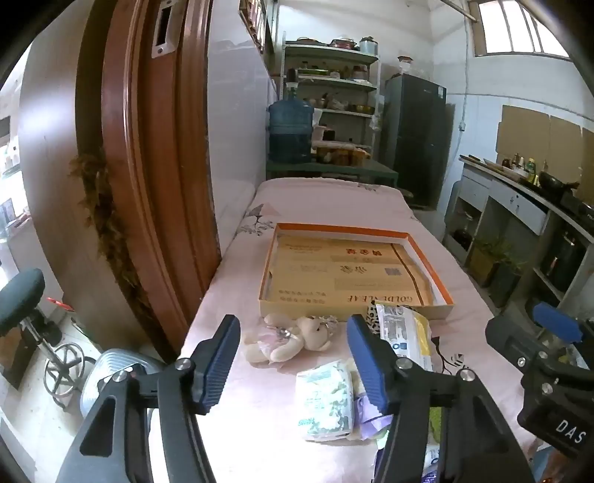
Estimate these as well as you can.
Measured from the camera, is the surface at (321, 243) farther than the surface at (253, 399)? Return JSON.

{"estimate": true}

Could you tell me how far apart the surface at (321, 243) and the surface at (427, 199) really are, in cm? Return JSON.

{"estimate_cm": 244.5}

is the surface at (136, 249) more distant from the lens than the surface at (427, 199)
Return JSON.

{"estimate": false}

Tell me how far into the scene the surface at (434, 175) sits, measured from the camera. Measure in cm. Return JSON.

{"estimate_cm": 210.4}

How far is the surface at (433, 184) from me, looking through this camera, in cm? Return JSON.

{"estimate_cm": 216.9}

